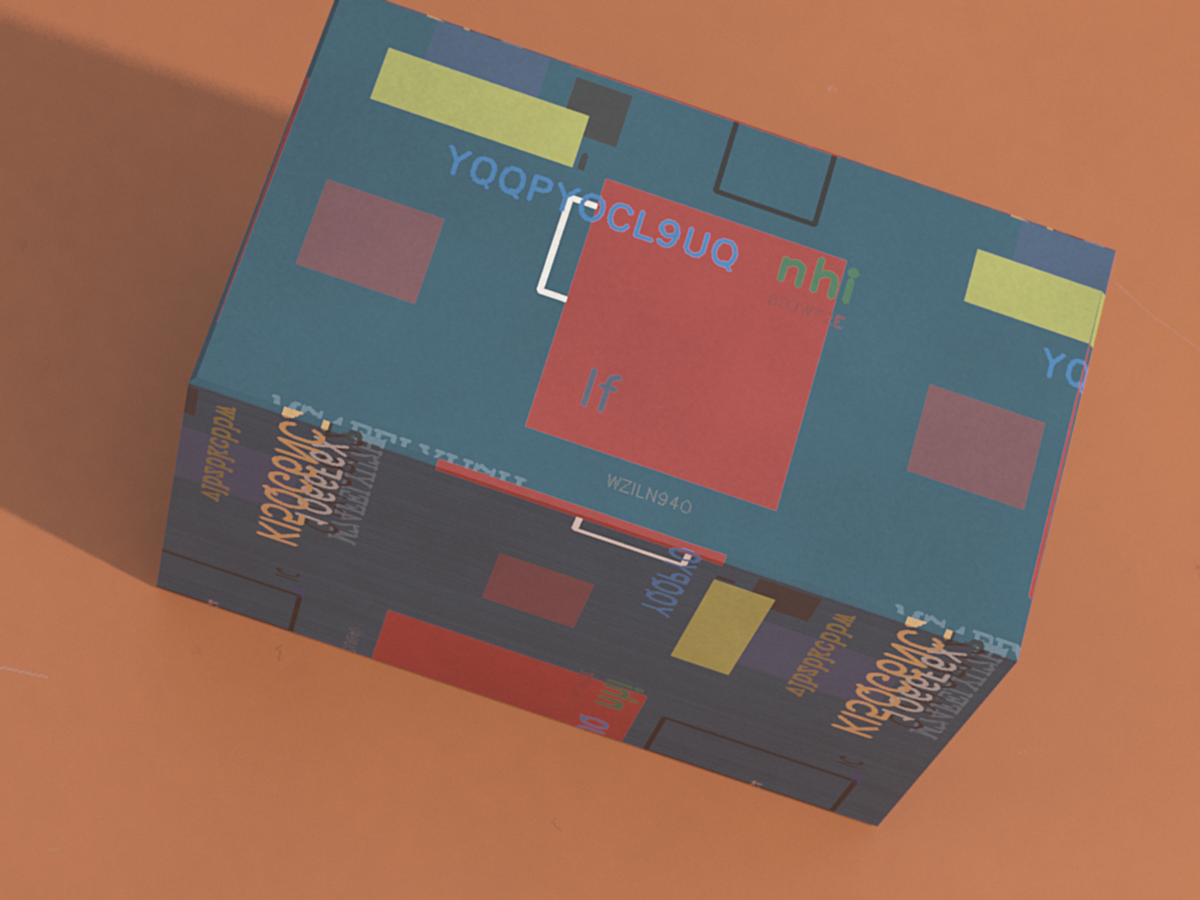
closer to viewer pixel (200, 163) vs pixel (964, 425): Pixel (964, 425).
the box at (631, 413) distance from viewpoint: 44.8 centimeters.
distance camera to pixel (651, 559): 44.8 centimeters.
pixel (127, 269) vs pixel (995, 501) depth delta: 7.5 centimeters.
